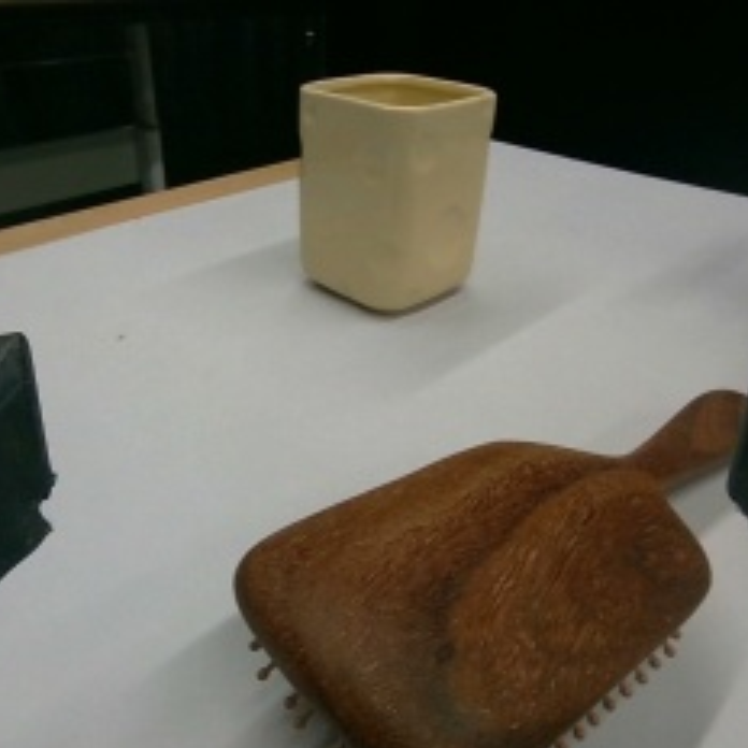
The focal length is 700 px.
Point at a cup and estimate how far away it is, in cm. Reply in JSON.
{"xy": [398, 191], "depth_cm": 33.9}
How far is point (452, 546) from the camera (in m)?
0.174
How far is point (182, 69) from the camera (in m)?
2.227
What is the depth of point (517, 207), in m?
0.547
